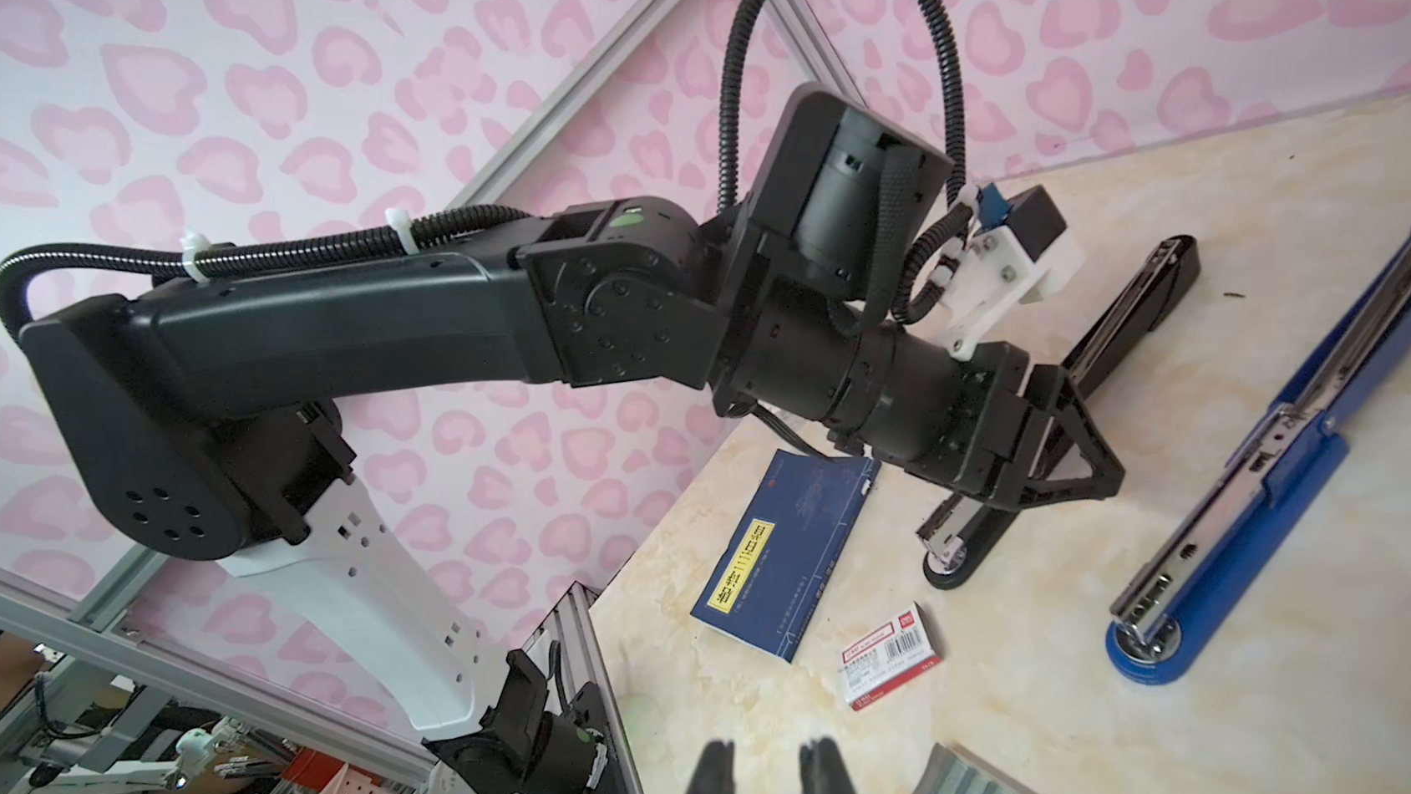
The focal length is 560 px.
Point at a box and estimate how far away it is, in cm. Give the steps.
Location: (890, 657)
Edges: (843, 682), (927, 632)
Size in pixels = sqrt((927 - 843)^2 + (682 - 632)^2) = 98 px
Physical size ≈ 6.6 cm
Depth = focal length * physical size / size in pixels = 560 * 6.6 / 98 = 37.7 cm
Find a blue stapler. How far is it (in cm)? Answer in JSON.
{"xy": [1190, 584], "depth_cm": 27.1}
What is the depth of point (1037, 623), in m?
0.332
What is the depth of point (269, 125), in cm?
56.6
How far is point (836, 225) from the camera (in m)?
0.216
